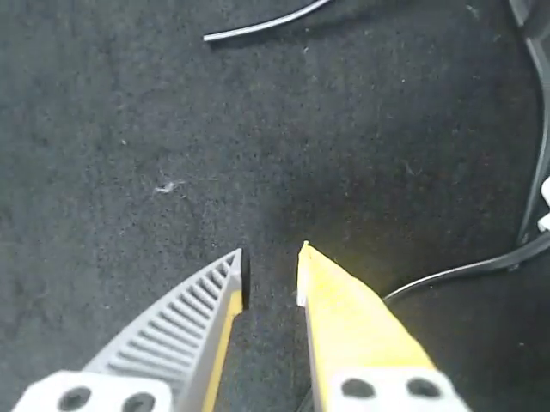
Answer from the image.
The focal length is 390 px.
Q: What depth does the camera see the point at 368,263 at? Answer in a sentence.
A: The camera sees the point at 368,263 at a depth of 14.1 centimeters.
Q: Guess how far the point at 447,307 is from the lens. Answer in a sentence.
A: From the viewpoint of this photo, the point at 447,307 is 14.1 centimeters away.
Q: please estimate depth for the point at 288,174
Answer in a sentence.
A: Measured from the camera, the point at 288,174 is 13.8 centimeters away.
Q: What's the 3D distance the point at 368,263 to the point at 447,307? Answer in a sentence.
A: The point at 368,263 and the point at 447,307 are 3.2 centimeters apart.
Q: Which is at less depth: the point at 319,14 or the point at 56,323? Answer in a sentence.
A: In the depth comparison of the point at 319,14 and the point at 56,323, the closer one is the point at 319,14.
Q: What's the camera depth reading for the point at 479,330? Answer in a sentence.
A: From the look of it, the point at 479,330 is 14.1 centimeters from the camera.
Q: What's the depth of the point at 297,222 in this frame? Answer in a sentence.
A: The photo places the point at 297,222 at a depth of 14.0 centimeters.
